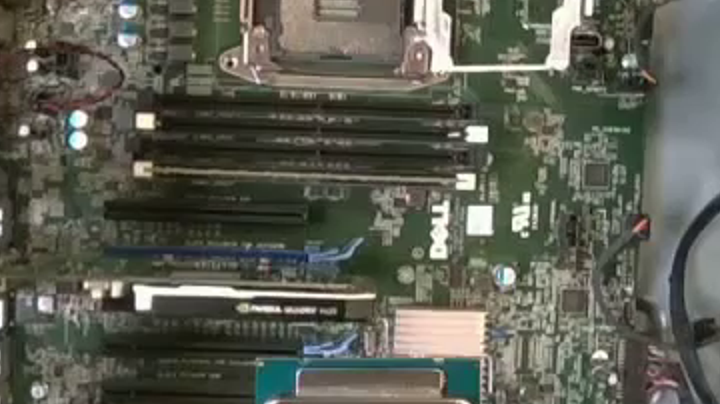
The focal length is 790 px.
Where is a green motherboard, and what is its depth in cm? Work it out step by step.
Position in the image: (329, 99)
Edges: (5, 144), (643, 144)
Apparent span = 643 − 5 = 638 px
Real span ≈ 28.8 cm
Distance = focal length × real span ÷ apparent span = 790 × 28.8 ÷ 638 = 35.7 cm
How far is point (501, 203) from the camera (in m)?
0.361
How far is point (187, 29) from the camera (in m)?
0.345
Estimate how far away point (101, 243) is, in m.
0.356
